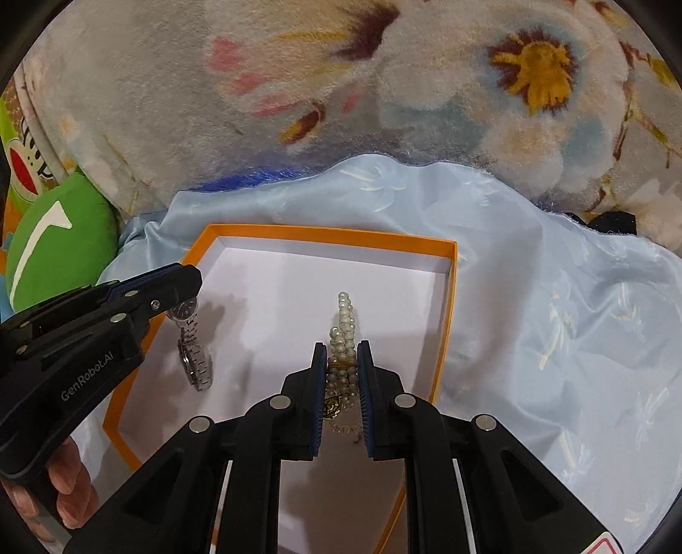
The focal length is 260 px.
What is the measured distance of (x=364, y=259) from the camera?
0.18 metres

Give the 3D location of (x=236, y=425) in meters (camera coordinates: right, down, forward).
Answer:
(-0.032, 0.042, 0.068)

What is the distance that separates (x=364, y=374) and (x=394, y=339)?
0.06 metres

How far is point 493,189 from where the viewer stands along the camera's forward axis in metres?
0.16

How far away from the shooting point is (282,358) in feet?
0.53

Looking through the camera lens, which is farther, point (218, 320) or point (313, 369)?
point (218, 320)

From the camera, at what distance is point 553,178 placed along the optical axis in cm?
16.4

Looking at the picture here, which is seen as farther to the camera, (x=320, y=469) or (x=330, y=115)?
(x=330, y=115)

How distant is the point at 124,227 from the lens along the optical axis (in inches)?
14.65

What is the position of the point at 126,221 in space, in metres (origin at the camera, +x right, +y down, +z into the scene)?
(-0.410, -0.123, 0.367)

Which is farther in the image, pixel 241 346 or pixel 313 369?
pixel 241 346

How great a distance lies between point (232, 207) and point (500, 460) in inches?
9.50

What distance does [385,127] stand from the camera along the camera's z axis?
0.19 metres

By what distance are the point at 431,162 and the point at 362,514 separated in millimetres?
252

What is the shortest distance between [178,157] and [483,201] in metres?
0.32

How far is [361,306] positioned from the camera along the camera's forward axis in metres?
0.17

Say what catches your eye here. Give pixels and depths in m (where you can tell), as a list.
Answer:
- silver watch (192,344): 0.146 m
- pearl bracelet (345,315)

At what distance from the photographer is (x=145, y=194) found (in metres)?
0.30
